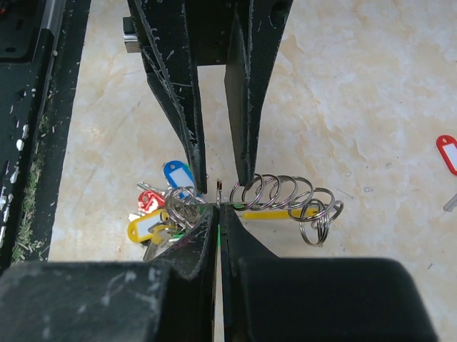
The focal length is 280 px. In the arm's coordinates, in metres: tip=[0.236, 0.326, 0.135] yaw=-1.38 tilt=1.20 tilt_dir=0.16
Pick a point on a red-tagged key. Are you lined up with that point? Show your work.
Red-tagged key: pixel (151, 201)
Spot straight below the gripper: (212, 235)
Gap right in the image ≈ -0.058 m
Gap up in the image ≈ 0.031 m
Image right, in the arm's axes = (cos(yaw), sin(yaw)) = (cos(-1.38), sin(-1.38)) = (0.190, -0.982)
Image up, in the arm's axes = (-sin(yaw), cos(yaw)) = (0.982, 0.190)
Move = gap right × image right + gap up × image up = -0.058 × (0.190, -0.982) + 0.031 × (0.982, 0.190) = (0.019, 0.063) m
Goal = tip + move = (0.236, 0.326) + (0.019, 0.063) = (0.255, 0.389) m
Distance to move = √(0.019² + 0.063²) = 0.066 m
Lined up (within 0.02 m)? 0.066 ≥ 0.02, so no
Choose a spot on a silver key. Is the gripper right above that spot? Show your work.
Silver key: pixel (451, 204)
Spot straight below the gripper: (212, 235)
Gap right in the image ≈ 0.247 m
Gap up in the image ≈ 0.033 m
Image right, in the arm's axes = (cos(yaw), sin(yaw)) = (cos(-1.38), sin(-1.38)) = (0.190, -0.982)
Image up, in the arm's axes = (-sin(yaw), cos(yaw)) = (0.982, 0.190)
Move = gap right × image right + gap up × image up = 0.247 × (0.190, -0.982) + 0.033 × (0.982, 0.190) = (0.079, -0.236) m
Goal = tip + move = (0.236, 0.326) + (0.079, -0.236) = (0.315, 0.090) m
Distance to move = √(0.079² + (-0.236)²) = 0.249 m
Lined up (within 0.02 m)? 0.249 ≥ 0.02, so no
